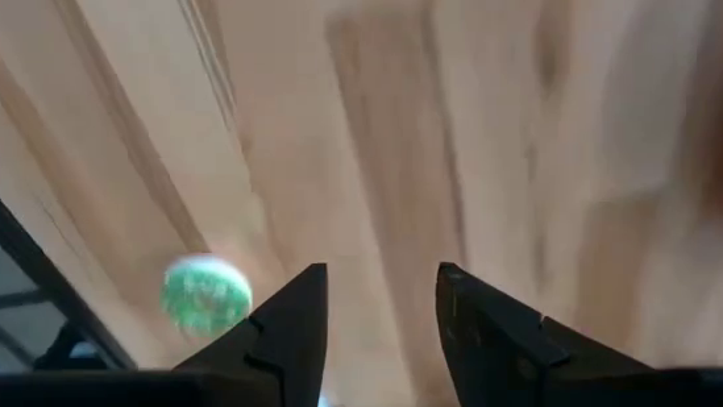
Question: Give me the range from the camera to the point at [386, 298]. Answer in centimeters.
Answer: 24.5 centimeters

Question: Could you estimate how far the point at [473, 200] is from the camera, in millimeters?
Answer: 206 millimeters

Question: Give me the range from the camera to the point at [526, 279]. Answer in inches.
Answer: 9.3 inches

